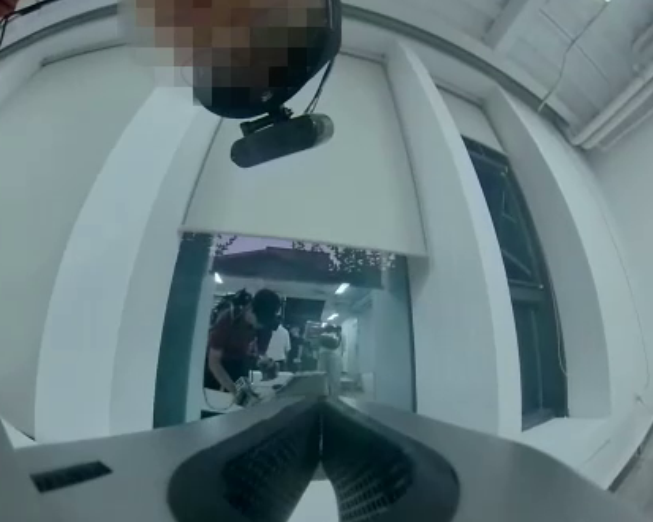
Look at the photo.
- Is the point at 329,201 nearer than 600 mm to the camera or not? Write 1 for yes and 0 for no.
- 0
- Checking: how far is the point at 456,302 from my camera right now in millimetres? Tell me briefly.
- The point at 456,302 lies at roughly 628 mm from the camera.
- Is it the case that the point at 471,318 lies farther from the camera than the point at 435,109? Write 1 for yes and 0 for no.
- 0
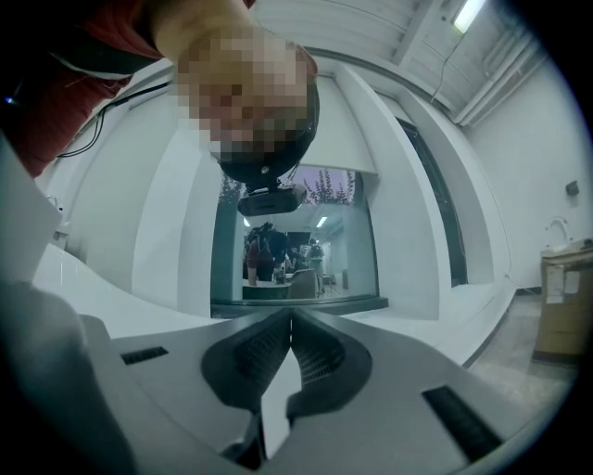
- Is the point at 188,285 nearer than 200 mm to the camera or not? Write 1 for yes and 0 for no.
- 0
- Checking: how far is the point at 208,237 from my camera right now in millimetres? Tell me briefly.
- The point at 208,237 lies at roughly 511 mm from the camera.
- Is it the case that the point at 415,179 lies farther from the camera than the point at 382,210? Write 1 for yes and 0 for no.
- 0
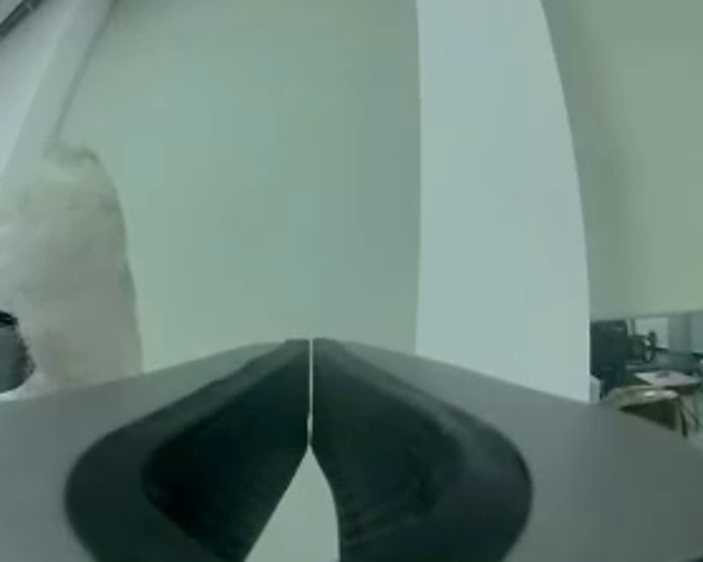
- Is the point at 97,99 nearer than 700 mm to the camera or not? Write 1 for yes and 0 for no.
- 0
- Checking: how far is the point at 394,291 from my camera right now in millimetres? Tell me briefly.
- The point at 394,291 lies at roughly 664 mm from the camera.
- Is it the case that the point at 160,99 lies farther from the camera than the point at 316,220? Write 1 for yes and 0 for no.
- 1
